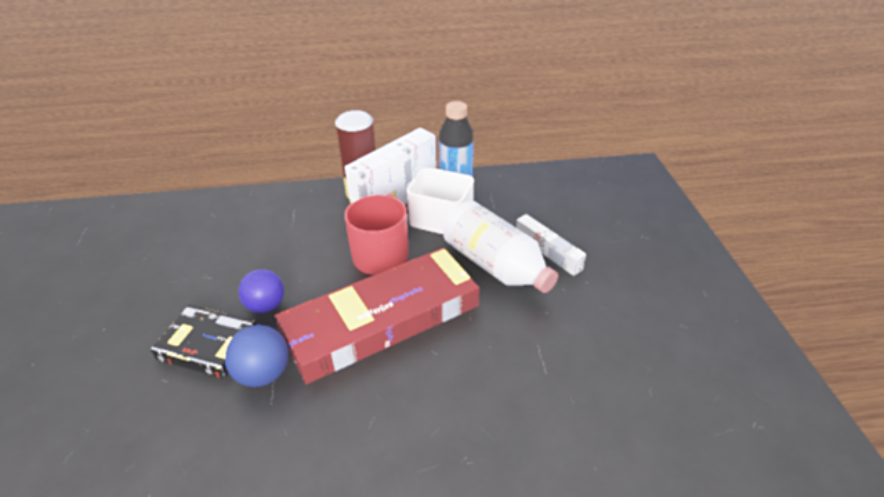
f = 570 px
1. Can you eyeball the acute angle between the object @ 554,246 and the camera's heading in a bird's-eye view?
38 degrees.
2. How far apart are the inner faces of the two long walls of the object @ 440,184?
6.6 cm.
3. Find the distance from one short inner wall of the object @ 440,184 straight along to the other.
7.9 cm.
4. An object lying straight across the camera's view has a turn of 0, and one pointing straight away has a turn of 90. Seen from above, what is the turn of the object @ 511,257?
48 degrees.
